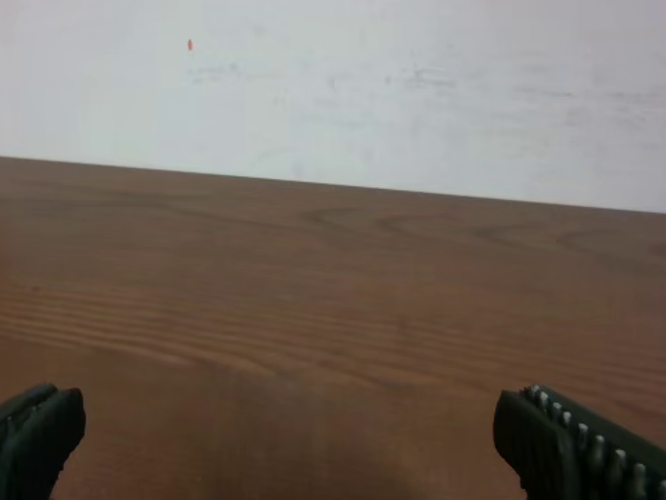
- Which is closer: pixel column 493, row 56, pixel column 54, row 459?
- pixel column 54, row 459
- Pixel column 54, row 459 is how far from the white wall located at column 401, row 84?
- approx. 54.3 cm
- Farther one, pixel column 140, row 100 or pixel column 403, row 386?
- pixel column 140, row 100
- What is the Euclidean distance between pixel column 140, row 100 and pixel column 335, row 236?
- approx. 32.0 cm
